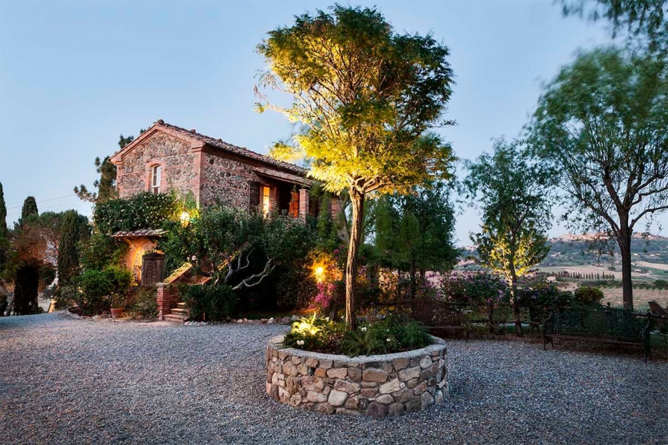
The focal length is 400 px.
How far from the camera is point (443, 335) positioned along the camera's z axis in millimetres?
9359

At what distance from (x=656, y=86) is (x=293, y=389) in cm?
623

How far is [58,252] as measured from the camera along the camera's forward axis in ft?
66.5

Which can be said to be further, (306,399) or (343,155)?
(343,155)

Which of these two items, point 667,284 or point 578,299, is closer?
point 578,299

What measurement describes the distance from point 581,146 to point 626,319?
4.06 meters

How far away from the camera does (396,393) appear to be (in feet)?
15.1

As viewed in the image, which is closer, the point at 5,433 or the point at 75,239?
the point at 5,433

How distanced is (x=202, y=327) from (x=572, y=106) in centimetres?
1077

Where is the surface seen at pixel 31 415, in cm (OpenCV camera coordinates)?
(-340, 217, 447)

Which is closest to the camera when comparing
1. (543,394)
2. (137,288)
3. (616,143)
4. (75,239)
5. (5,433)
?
(5,433)

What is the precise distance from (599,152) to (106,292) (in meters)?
15.1

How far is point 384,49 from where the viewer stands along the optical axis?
5.38 meters

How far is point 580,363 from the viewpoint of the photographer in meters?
6.96

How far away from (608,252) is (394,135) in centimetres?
819

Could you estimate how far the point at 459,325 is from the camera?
9.23 meters

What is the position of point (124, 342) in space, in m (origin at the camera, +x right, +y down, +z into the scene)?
(-4.65, 2.66, 8.80)

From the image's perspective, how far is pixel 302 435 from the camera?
4.00 meters

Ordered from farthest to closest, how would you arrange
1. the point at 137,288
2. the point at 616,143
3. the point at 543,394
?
the point at 137,288, the point at 616,143, the point at 543,394

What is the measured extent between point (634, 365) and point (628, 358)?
642 millimetres

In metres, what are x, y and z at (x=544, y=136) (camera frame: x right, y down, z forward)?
(5.26, -2.15, 9.93)

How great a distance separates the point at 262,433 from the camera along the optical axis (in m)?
4.04

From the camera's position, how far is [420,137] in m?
6.07
